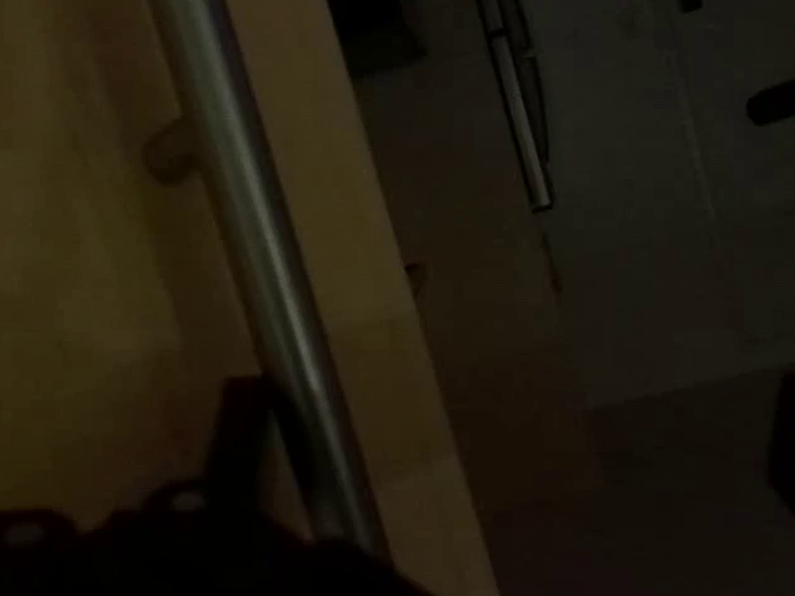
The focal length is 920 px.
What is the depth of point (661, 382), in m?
3.29
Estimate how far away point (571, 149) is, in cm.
315.7
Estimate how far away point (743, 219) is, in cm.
315.9
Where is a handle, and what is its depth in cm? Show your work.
Location: (261, 246)
Opposite edges: (222, 230), (287, 210)
Span in the image = √((287 - 222)² + (230 - 210)²) = 68 px
Physical span ≈ 1.1 cm
Depth = focal length × physical span / span in the image = 920 × 1.1 / 68 = 14.9 cm
